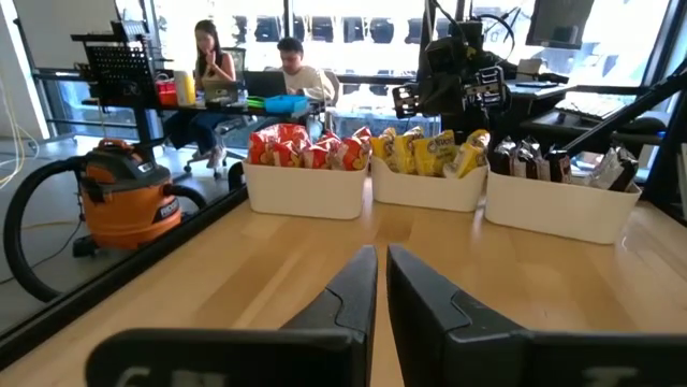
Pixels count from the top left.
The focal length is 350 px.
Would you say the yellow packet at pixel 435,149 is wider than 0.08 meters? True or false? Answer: false
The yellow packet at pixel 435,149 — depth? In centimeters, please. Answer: It's 56.8 centimeters away.
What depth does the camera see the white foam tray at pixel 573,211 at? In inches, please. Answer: I'd estimate 19.7 inches.
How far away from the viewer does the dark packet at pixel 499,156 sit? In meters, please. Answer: Looks like 0.535 meters.
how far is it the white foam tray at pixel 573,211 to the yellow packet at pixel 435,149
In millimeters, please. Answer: roughly 220 millimeters
